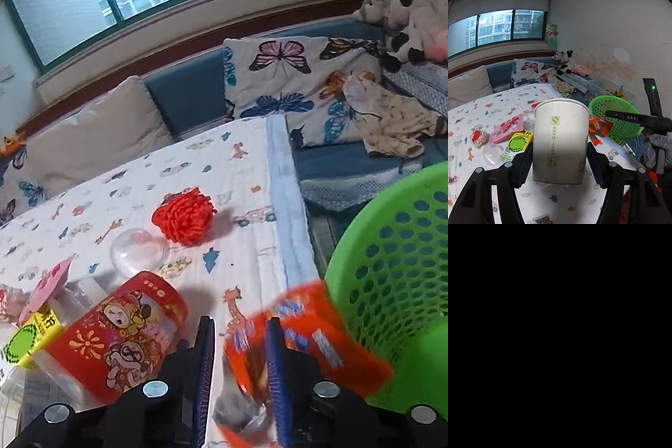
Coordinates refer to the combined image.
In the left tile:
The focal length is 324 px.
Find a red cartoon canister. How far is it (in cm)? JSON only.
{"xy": [116, 340], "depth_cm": 19.8}
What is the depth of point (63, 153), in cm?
112.6
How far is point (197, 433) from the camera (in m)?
0.069
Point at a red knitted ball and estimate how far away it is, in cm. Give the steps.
Pixel: (185, 220)
Endpoints: (167, 239), (205, 194)
Apparent span = sqrt((205 - 167)^2 + (239 - 194)^2) = 59 px
Real span ≈ 5.9 cm
Distance = focal length * real span / apparent span = 324 * 5.9 / 59 = 32.4 cm
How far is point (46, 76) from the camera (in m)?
1.631
